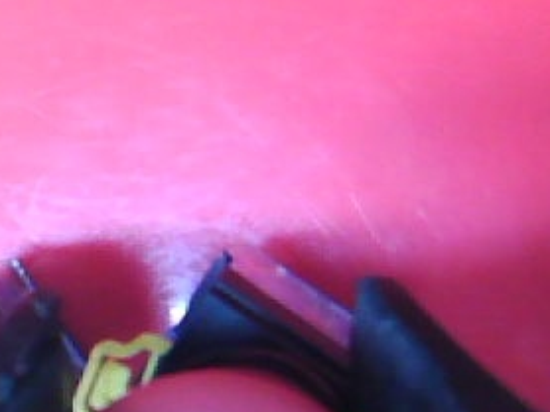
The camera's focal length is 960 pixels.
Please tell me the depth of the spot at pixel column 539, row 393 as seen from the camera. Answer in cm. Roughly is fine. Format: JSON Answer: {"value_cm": 18}
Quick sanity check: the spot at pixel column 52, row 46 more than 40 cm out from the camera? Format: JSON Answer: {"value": false}
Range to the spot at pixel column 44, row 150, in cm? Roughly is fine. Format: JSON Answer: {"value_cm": 19}
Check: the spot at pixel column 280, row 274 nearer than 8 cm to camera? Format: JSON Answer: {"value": false}
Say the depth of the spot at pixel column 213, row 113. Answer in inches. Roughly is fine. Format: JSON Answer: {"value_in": 7}
